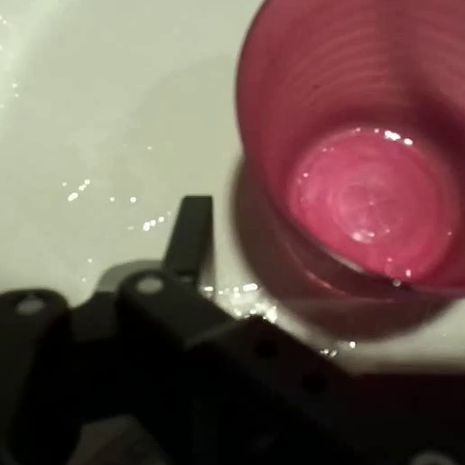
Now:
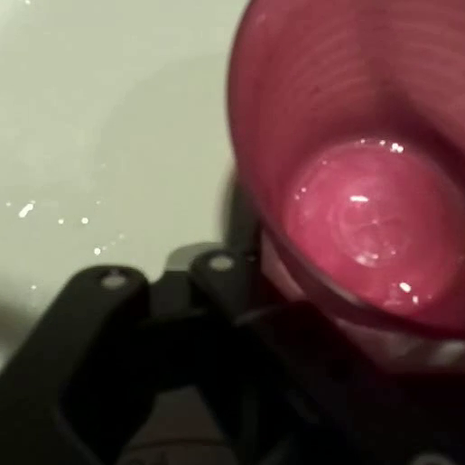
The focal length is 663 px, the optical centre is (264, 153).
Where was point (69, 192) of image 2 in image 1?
[119, 173]
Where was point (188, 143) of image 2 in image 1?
[226, 127]
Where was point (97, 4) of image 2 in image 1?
out of view
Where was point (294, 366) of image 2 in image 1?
on the gripper
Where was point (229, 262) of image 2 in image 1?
on the gripper
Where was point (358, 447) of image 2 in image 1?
on the gripper
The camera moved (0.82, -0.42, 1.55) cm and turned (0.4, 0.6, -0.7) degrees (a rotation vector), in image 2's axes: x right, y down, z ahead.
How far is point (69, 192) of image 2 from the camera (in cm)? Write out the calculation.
Same point in image 1: (119, 173)
Lens distortion: small
With the camera's turn undone = (119, 173) rotated by (-0.4, -0.6, 0.7) degrees = (111, 176)
Disparity in x = 111 - 69 = 42 px
Pixels from centre = 111 - 264 = -153 px
Depth = (focal length * move right - pixels from centre * move ahead) / disparity = (663 * 0.82 - (-153) * 1.55) / 42 = (543.66 - (-237.15)) / 42 = 780.81 / 42 = 18.6 cm
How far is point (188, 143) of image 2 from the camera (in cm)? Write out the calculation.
Same point in image 1: (226, 127)
Lens distortion: small
With the camera's turn undone = (226, 127) rotated by (-0.4, -0.6, 0.7) degrees = (219, 131)
Disparity in x = 219 - 188 = 31 px
Pixels from centre = 219 - 264 = -45 px
Depth = (focal length * move right - pixels from centre * move ahead) / disparity = (663 * 0.82 - (-45) * 1.55) / 31 = (543.66 - (-69.75)) / 31 = 613.41 / 31 = 19.8 cm
